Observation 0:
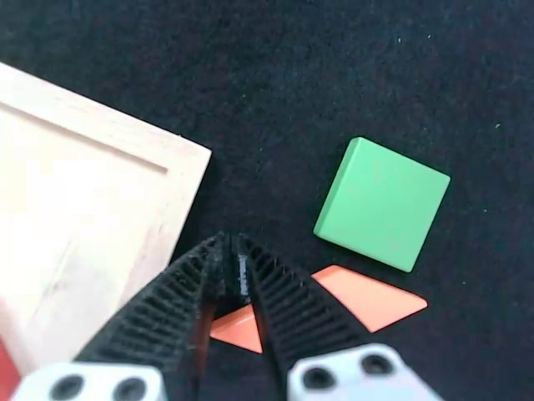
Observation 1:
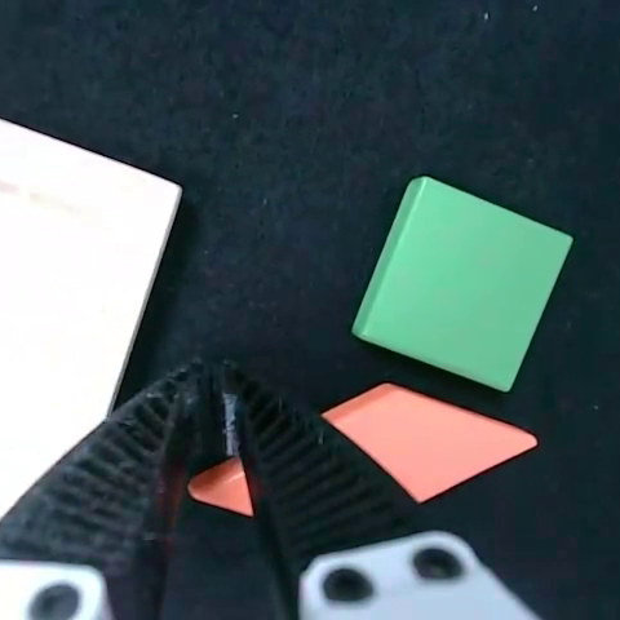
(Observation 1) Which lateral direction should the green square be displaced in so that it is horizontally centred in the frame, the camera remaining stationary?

Left

